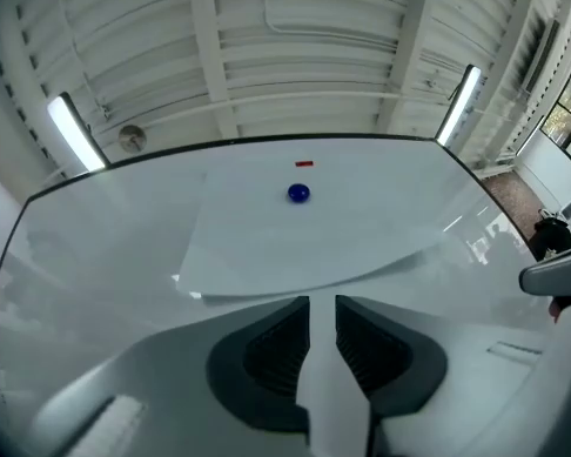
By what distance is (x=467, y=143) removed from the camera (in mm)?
1705

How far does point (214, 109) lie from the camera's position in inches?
42.11

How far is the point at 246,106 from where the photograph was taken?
1.27 m

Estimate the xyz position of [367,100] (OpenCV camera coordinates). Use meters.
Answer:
(0.751, -1.244, 1.327)

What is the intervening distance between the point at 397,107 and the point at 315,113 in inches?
31.57

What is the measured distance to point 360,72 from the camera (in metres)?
1.10

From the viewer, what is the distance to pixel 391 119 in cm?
132.1

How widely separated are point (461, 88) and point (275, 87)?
1707 millimetres

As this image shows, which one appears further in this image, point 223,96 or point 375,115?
point 375,115

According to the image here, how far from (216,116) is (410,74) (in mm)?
1663

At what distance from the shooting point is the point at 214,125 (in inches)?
52.95

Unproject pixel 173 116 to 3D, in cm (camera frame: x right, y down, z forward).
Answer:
(-80.8, -73.4, 102.0)

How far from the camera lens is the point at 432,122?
1569 millimetres

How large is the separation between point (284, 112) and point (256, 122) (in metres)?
0.27

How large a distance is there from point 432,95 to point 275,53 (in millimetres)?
1819

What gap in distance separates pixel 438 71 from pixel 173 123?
2.68 m

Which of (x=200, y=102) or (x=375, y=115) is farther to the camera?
(x=375, y=115)

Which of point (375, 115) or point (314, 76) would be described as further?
point (375, 115)

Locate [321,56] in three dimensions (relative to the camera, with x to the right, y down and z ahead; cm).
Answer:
(21.8, -132.5, 98.9)

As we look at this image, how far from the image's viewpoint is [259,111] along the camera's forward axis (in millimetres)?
1319

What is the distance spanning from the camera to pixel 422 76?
108.7 cm
